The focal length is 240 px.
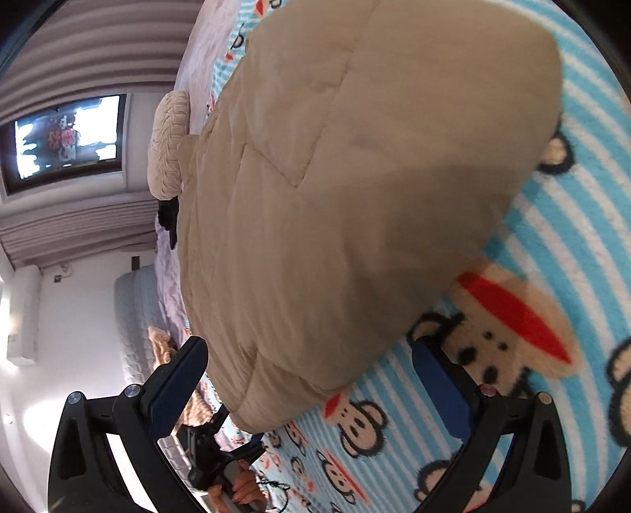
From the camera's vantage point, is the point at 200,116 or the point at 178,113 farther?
the point at 178,113

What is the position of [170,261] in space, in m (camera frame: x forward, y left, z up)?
(1.197, 0.752, 0.052)

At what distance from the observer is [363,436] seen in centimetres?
14.7

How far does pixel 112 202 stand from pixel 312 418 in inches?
81.57

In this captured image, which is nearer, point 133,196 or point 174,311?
point 174,311

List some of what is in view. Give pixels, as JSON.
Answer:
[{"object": "window", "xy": [66, 138]}]

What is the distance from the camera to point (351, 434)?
158 mm

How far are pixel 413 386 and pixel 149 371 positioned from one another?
62.73 inches

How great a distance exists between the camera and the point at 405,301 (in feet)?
0.243

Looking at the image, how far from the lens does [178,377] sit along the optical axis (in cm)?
7.7

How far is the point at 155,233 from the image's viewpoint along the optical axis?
190.7 cm

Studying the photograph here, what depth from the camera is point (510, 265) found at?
0.217 feet

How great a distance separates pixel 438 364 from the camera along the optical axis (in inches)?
3.02

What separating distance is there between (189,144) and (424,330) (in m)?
0.287

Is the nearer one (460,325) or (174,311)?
(460,325)

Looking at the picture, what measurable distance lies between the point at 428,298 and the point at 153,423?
0.327 ft

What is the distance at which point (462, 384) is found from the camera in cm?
6.3

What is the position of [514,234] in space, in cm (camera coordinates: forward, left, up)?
(6.3, -7.4, 1.3)
